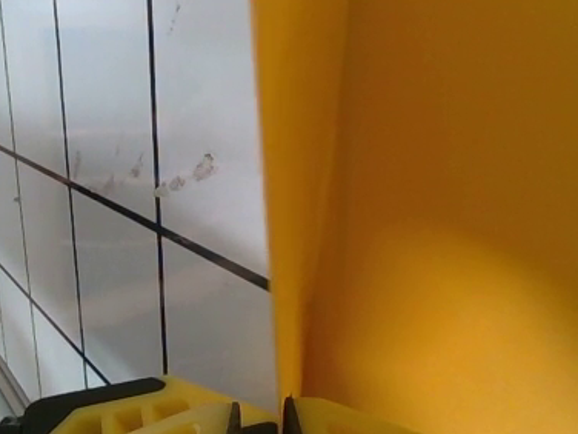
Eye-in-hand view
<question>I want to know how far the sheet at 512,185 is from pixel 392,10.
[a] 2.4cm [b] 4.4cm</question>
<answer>b</answer>
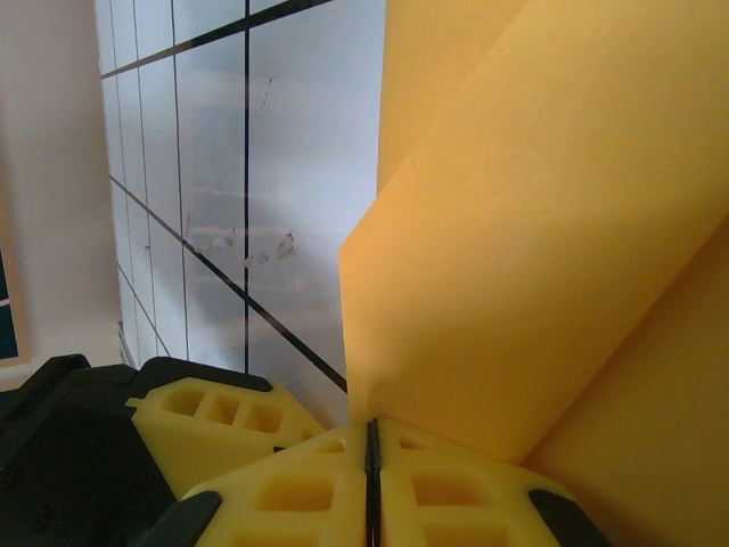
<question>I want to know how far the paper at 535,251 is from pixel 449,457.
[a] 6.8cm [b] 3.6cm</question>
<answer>b</answer>
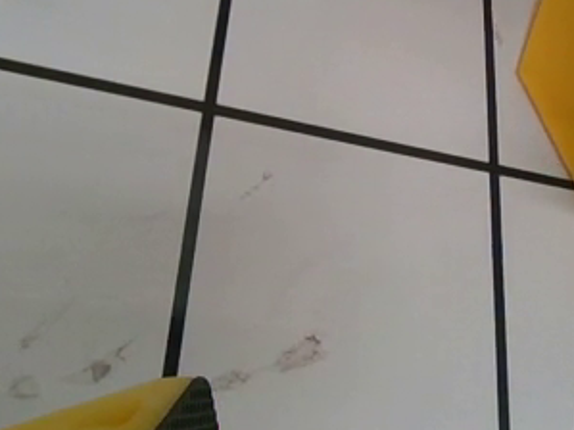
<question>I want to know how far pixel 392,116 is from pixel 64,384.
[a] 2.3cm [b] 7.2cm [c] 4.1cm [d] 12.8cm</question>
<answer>d</answer>
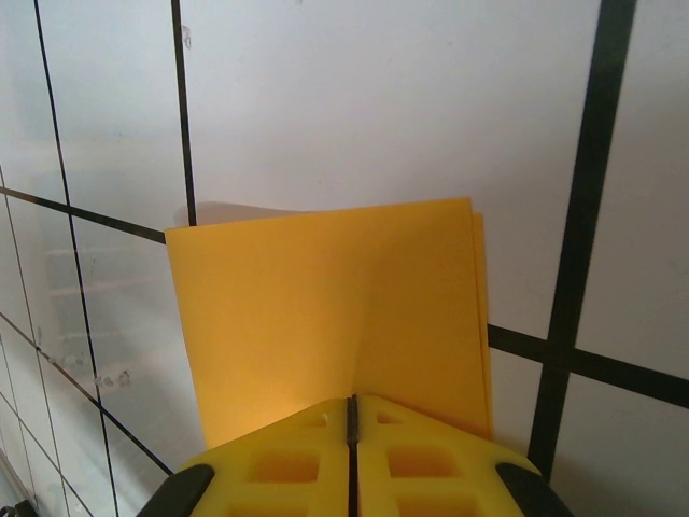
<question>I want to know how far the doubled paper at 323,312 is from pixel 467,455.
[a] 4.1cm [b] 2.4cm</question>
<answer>a</answer>
